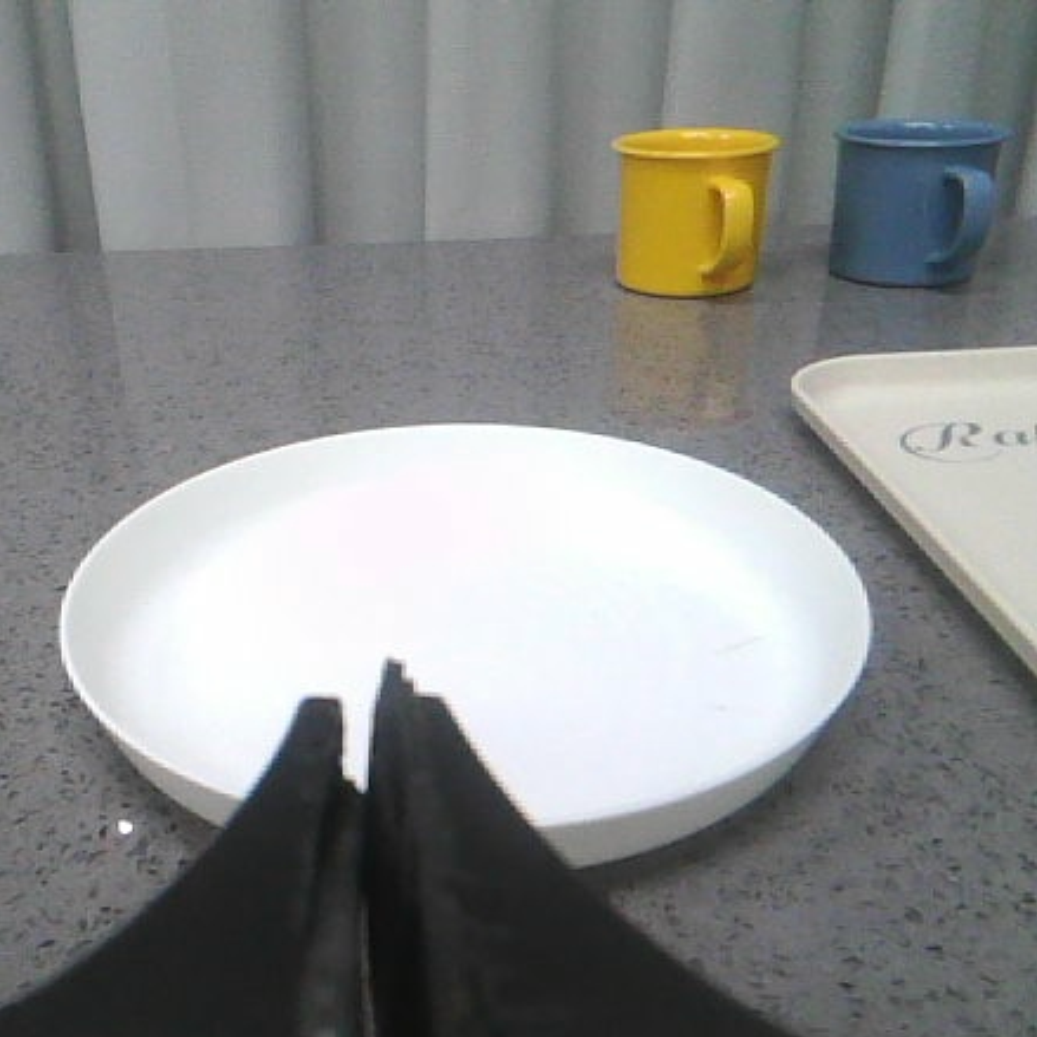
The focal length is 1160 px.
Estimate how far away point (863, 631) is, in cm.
24.6
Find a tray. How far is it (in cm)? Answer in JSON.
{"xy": [998, 449], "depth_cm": 37.1}
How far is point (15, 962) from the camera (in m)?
0.199
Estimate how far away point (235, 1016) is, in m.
0.064
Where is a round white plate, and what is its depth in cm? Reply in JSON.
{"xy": [641, 631], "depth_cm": 28.5}
